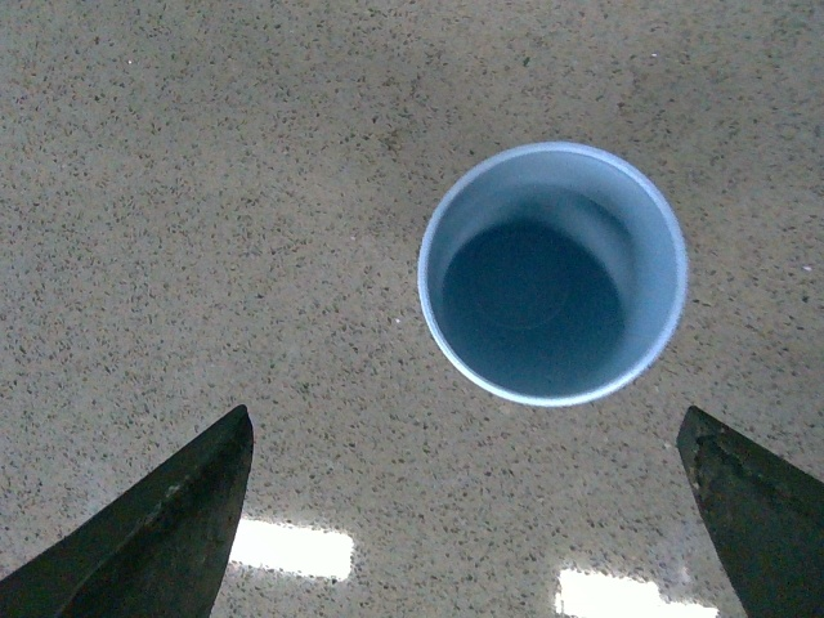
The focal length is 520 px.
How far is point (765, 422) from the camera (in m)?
0.24
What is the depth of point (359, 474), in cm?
26.3
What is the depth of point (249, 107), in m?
0.27
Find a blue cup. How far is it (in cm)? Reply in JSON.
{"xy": [554, 260], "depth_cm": 25.1}
